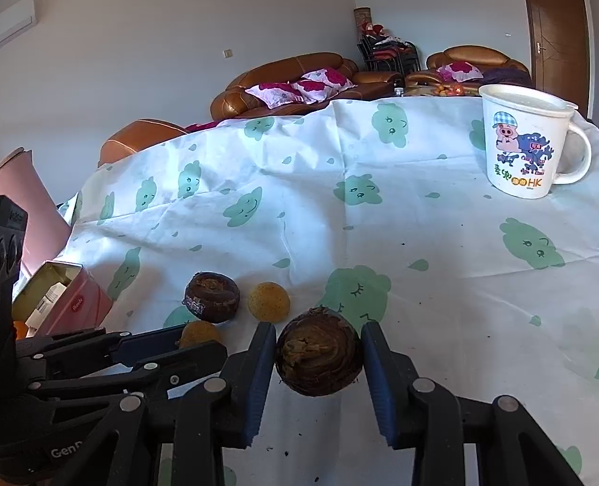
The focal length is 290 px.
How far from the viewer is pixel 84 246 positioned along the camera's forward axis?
0.339 m

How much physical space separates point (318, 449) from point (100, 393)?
0.100m

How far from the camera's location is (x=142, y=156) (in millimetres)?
443

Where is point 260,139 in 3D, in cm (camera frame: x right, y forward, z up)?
(-5.2, 36.2, 13.6)

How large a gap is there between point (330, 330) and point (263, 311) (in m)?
0.071

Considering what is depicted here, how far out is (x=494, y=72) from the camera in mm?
2281

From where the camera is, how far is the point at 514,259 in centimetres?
16.6

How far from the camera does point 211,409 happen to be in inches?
2.62

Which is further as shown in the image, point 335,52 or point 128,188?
point 335,52

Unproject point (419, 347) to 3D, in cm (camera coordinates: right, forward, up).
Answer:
(6.4, 13.8, -5.6)

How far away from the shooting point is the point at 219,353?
0.493 ft

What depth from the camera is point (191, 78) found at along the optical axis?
227.9cm

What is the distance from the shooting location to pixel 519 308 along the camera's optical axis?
0.446ft

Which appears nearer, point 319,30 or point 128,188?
point 128,188

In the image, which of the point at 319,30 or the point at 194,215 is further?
the point at 319,30

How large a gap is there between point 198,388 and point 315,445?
0.074m

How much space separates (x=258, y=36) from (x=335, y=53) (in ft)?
4.218

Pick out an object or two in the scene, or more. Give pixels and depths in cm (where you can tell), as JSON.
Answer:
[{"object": "mug", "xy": [524, 143], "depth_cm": 18.2}, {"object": "dark water chestnut", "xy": [318, 357]}]
